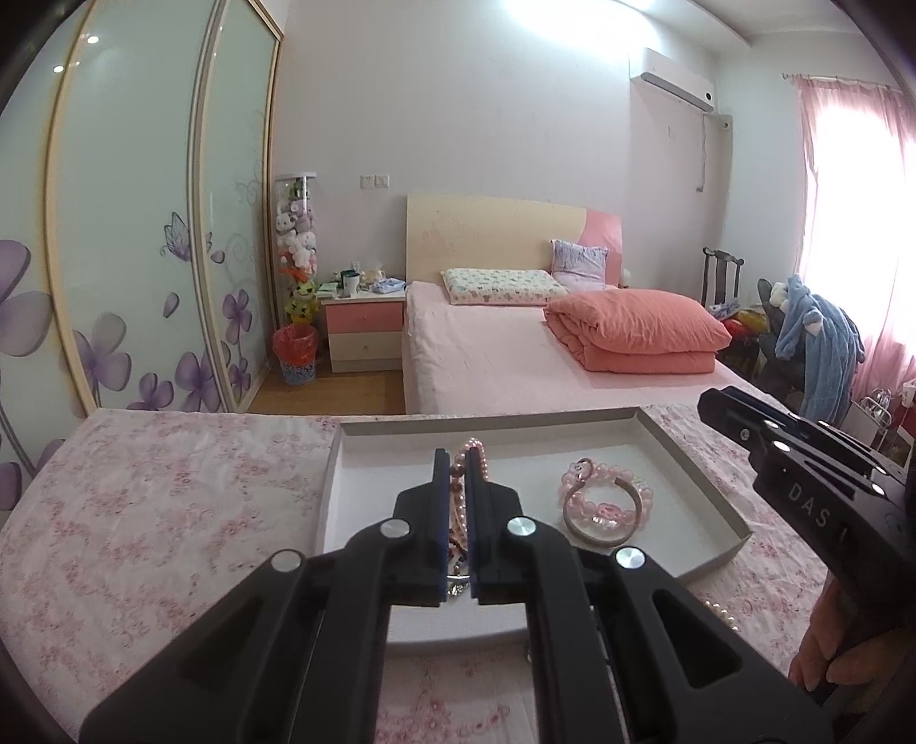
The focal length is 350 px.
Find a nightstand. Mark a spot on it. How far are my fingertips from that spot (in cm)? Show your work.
Where the fingertips would meet: pixel (456, 465), depth ≈ 13.1 cm
Nightstand: pixel (367, 321), depth ≈ 189.4 cm
Ahead = object depth − fingertip depth = 189.4 − 13.1 = 176.3 cm
Right of the fingertips ≈ -49.8 cm
Down from the fingertips ≈ -32.3 cm
Total distance = √(ahead² + right² + down²) = √(176.3² + (-49.8)² + (-32.3)²) = 186.0 cm
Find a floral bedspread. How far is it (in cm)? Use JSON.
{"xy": [170, 502], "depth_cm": 22.9}
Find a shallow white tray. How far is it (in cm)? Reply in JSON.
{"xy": [694, 530], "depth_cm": 23.8}
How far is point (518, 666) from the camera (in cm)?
15.4
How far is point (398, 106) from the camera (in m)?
1.68
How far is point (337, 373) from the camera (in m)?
2.00
